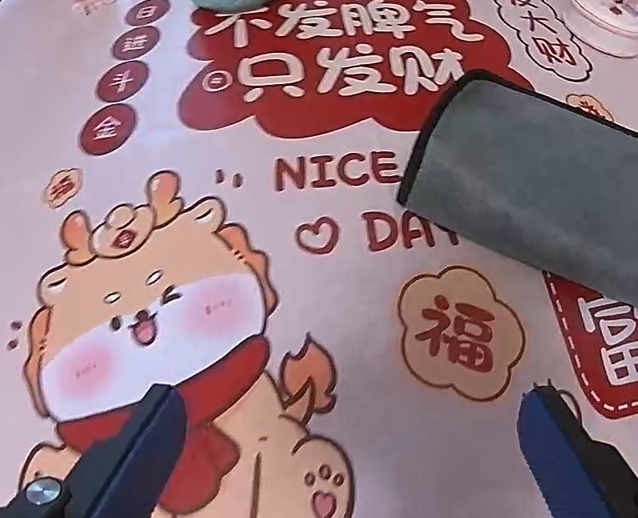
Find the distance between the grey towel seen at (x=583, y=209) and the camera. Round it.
It's 13 in away.
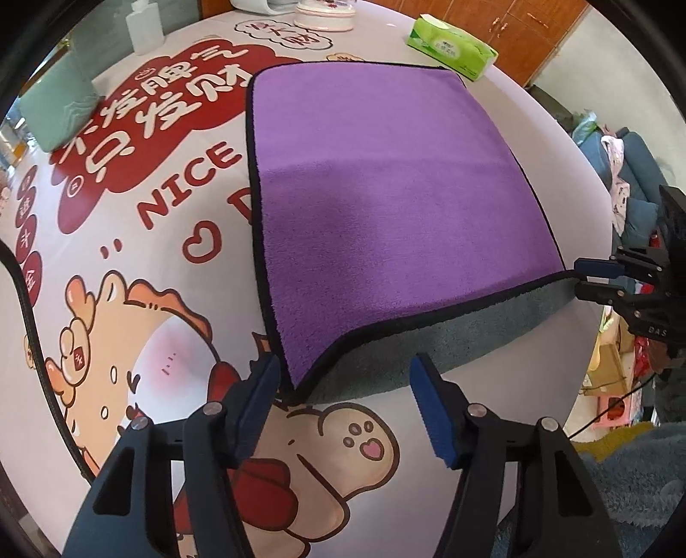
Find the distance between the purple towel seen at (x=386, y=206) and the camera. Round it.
It's 7 in away.
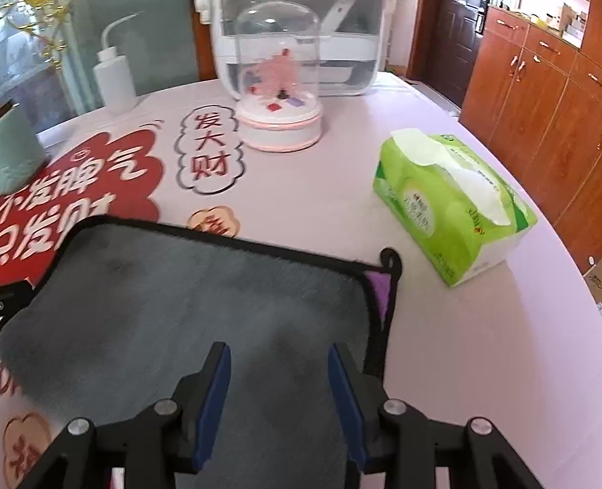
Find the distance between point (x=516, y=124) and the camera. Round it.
It's 54 in away.
